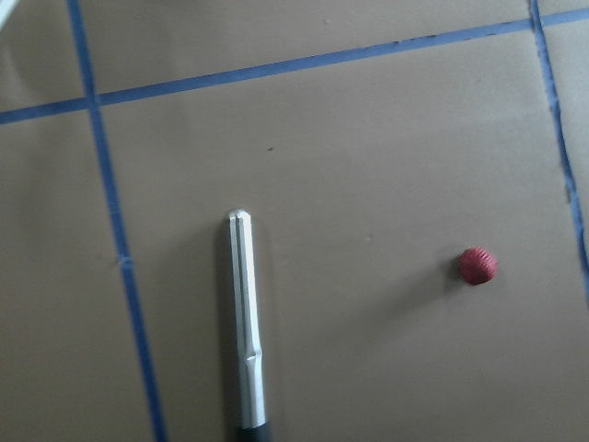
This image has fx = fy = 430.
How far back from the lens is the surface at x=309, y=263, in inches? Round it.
15 inches

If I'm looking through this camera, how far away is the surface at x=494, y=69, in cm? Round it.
39 centimetres

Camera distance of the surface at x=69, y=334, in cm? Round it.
35 centimetres

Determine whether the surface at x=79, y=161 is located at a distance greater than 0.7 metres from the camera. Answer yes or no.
no

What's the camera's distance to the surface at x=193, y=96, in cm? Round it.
36 centimetres

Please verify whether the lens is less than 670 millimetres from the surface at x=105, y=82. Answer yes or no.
yes

